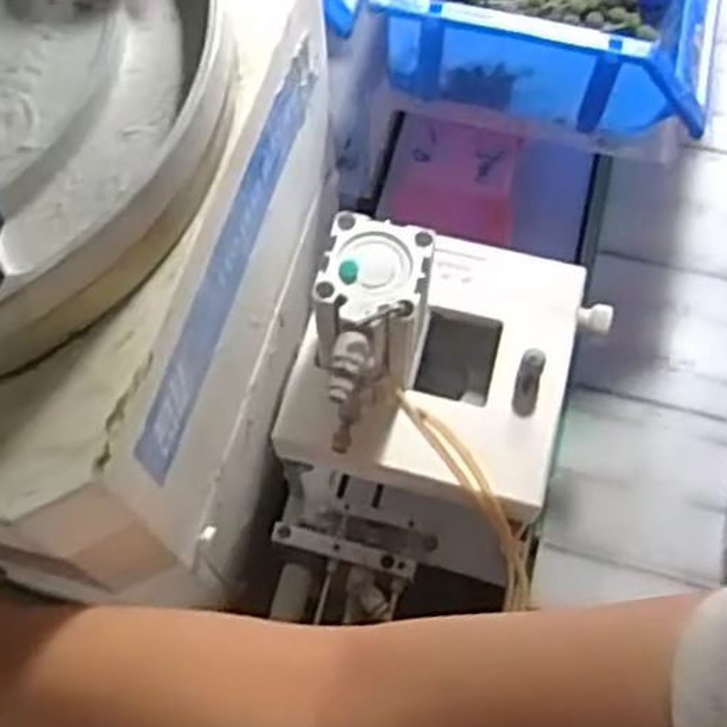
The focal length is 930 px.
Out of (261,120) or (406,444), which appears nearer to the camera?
(261,120)

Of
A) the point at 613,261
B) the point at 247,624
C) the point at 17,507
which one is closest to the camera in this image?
the point at 17,507

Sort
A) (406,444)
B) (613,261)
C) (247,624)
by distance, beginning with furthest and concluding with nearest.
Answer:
1. (613,261)
2. (406,444)
3. (247,624)

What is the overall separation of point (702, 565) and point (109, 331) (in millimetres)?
354

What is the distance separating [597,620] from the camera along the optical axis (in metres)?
0.27

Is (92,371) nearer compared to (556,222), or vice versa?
(92,371)

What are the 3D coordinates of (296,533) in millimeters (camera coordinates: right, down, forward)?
(-36, 90, 508)

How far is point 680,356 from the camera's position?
56.3cm

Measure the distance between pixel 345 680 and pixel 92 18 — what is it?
23.8 cm

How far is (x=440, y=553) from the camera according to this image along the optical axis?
524mm

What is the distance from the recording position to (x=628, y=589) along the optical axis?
20.42 inches

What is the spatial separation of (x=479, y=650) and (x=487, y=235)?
1.115ft

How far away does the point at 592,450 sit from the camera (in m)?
0.54

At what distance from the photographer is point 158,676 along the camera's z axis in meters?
0.31

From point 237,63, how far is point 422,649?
0.22 m

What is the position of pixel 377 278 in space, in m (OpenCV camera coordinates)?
(0.006, -0.036, 0.387)

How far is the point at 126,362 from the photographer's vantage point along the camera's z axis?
1.012ft

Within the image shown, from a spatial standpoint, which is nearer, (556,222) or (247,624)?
(247,624)

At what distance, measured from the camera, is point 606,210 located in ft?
1.95

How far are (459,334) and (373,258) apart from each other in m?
0.12

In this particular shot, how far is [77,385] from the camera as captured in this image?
0.31 m

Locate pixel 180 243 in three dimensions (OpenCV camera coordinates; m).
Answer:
(-0.065, -0.043, 0.326)

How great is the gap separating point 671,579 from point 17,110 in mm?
403
